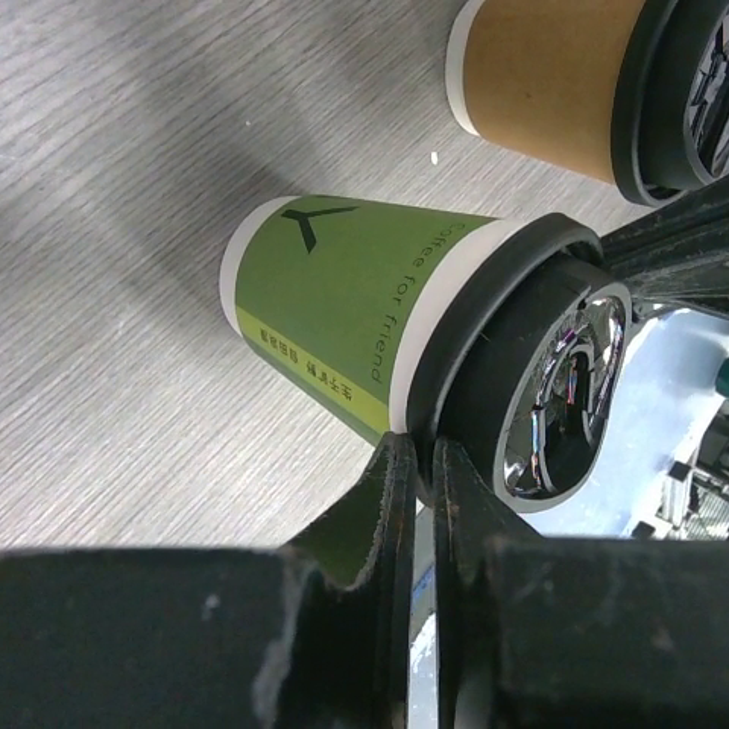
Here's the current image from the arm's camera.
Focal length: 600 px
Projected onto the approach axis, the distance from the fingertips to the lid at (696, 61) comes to 11.2 cm.
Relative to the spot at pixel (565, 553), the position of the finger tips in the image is higher.
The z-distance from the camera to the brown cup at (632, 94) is 19.2 cm.
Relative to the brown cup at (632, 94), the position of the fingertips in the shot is lower.
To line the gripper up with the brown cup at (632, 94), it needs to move 6.9 cm to the right.
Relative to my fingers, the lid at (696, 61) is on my right.
